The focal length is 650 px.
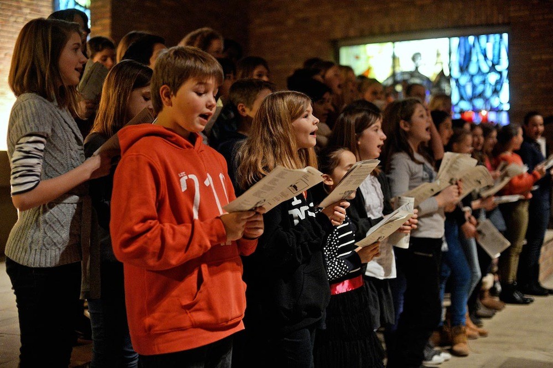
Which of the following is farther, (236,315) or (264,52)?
(264,52)

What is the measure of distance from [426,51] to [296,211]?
26.1ft

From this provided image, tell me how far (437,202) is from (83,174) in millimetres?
2445

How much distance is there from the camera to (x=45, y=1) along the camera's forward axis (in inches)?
285

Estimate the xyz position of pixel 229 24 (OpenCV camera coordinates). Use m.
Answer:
(-0.75, -2.56, 10.47)

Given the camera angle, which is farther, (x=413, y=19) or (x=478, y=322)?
(x=413, y=19)

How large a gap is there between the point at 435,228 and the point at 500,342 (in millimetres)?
1463

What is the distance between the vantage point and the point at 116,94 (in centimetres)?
254

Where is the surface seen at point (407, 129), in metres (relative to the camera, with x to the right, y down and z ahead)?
(0.82, -0.34, 4.10)

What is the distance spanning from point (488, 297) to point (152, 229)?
5022 millimetres

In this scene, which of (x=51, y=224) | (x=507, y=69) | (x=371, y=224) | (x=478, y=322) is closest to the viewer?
(x=51, y=224)

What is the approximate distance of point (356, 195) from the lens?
3312mm

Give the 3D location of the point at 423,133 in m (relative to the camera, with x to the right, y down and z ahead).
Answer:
(0.92, -0.32, 4.09)

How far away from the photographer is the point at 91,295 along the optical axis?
227 cm

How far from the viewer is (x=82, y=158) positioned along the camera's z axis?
237 cm

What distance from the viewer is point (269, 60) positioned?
427 inches

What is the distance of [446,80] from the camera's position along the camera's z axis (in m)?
9.77

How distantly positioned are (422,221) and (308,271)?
64.2 inches

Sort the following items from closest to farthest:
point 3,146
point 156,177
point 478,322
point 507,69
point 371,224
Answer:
point 156,177 < point 371,224 < point 478,322 < point 3,146 < point 507,69

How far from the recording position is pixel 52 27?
7.53 feet

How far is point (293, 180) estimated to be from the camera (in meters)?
1.87

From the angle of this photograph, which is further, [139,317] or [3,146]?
[3,146]

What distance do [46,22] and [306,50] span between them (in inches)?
337
